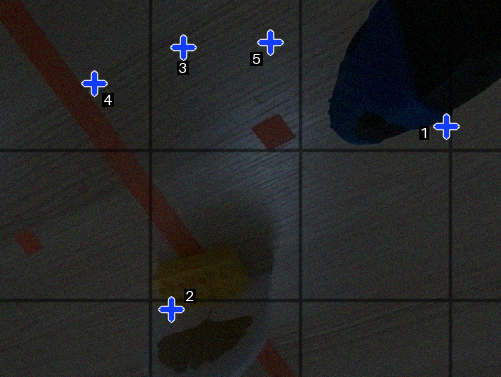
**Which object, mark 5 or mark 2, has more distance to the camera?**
The farther one is mark 2.

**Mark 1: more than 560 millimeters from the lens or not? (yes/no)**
no

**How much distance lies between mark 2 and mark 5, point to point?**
Around 210 millimeters, point to point.

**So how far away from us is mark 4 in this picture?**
It's roughly 305 millimeters from the lens.

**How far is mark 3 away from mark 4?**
~65 millimeters

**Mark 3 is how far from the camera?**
It's roughly 288 millimeters from the lens.

